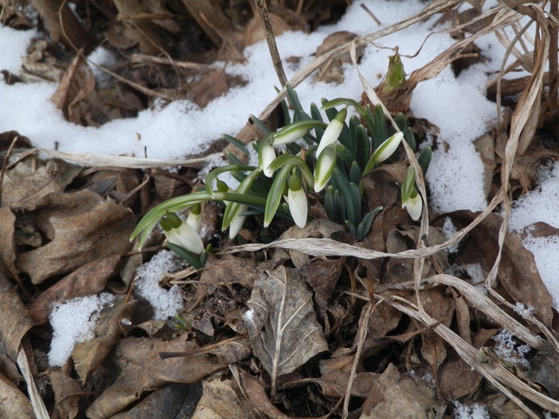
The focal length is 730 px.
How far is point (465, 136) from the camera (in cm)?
36.9
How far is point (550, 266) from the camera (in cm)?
31.8
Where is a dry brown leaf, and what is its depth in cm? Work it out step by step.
Pixel: (283, 322)
Endpoints: (274, 391), (277, 269)
Size in pixels = √((277 - 274)² + (391 - 269)²) = 122 px
Real size ≈ 5.1 cm
Depth = focal length · real size / size in pixels = 730 · 5.1 / 122 = 30.5 cm
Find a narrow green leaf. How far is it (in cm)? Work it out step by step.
Pixel: (276, 194)
Endpoints: (264, 226), (288, 163)
Size in pixels = √((288 - 264)² + (226 - 163)²) = 67 px
Real size ≈ 2.8 cm
Depth = focal length · real size / size in pixels = 730 · 2.8 / 67 = 30.5 cm
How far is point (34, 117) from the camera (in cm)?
42.3
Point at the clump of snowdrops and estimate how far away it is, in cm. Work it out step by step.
Pixel: (296, 175)
Endpoints: (134, 233), (412, 133)
Size in pixels = √((412 - 134)² + (233 - 133)²) = 295 px
Real size ≈ 13.3 cm
Depth = focal length · real size / size in pixels = 730 · 13.3 / 295 = 32.9 cm
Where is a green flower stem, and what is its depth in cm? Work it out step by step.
Pixel: (187, 202)
Endpoints: (134, 230), (264, 197)
Size in pixels = √((264 - 134)² + (230 - 197)²) = 134 px
Real size ≈ 5.9 cm
Depth = focal length · real size / size in pixels = 730 · 5.9 / 134 = 32.1 cm
